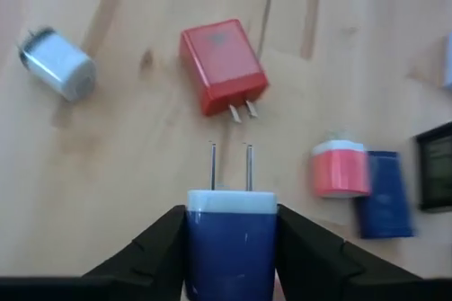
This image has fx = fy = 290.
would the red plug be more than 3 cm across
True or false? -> true
